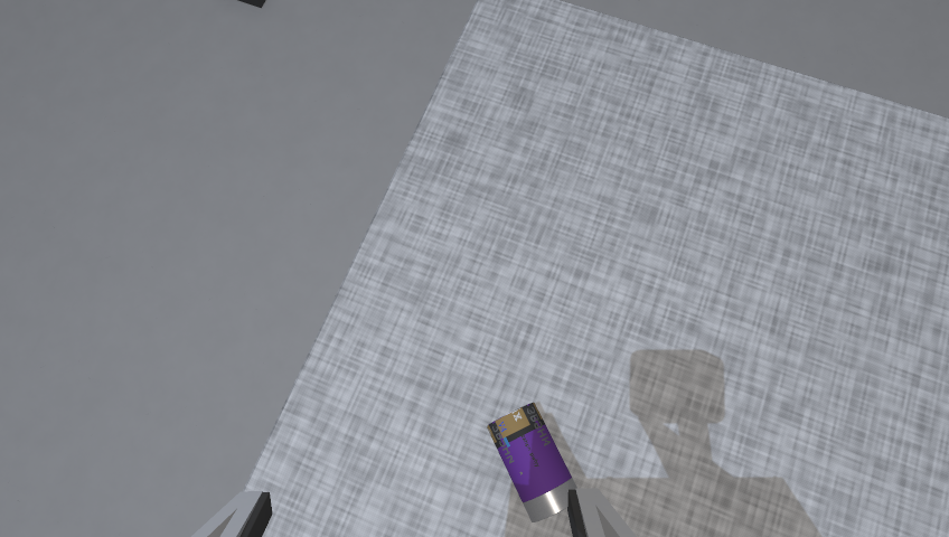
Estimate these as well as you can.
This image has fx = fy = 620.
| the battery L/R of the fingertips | right |
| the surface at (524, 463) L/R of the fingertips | right |
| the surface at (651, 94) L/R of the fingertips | right |
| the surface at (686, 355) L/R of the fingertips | right |
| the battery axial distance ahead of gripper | 8.8 inches |
